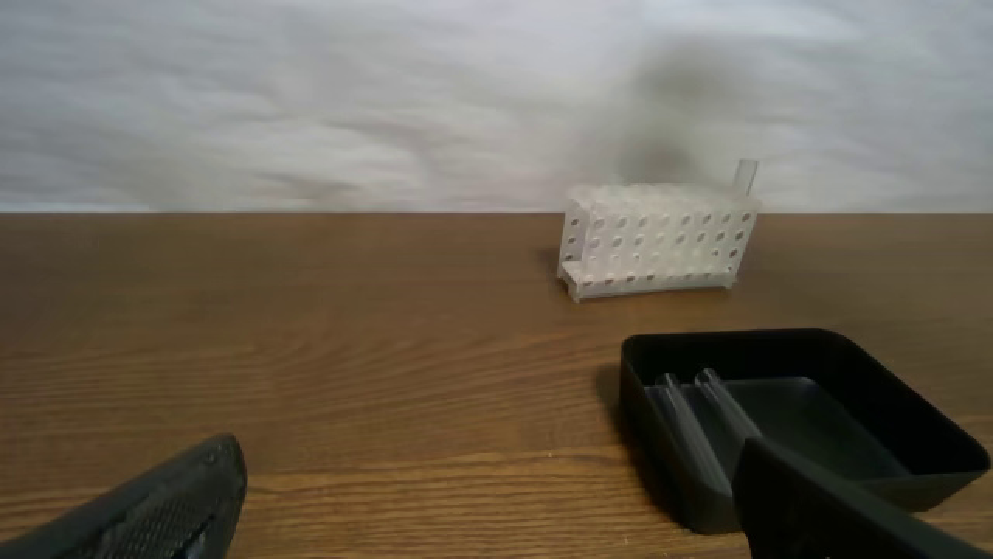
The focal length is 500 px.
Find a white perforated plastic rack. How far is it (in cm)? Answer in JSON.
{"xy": [660, 239], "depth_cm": 47.1}
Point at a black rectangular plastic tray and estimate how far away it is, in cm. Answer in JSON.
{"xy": [660, 432], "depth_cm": 29.8}
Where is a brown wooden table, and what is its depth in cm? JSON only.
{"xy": [312, 342], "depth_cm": 40.0}
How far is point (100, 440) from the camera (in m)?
0.305
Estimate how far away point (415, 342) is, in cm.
40.8
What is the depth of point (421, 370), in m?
0.380
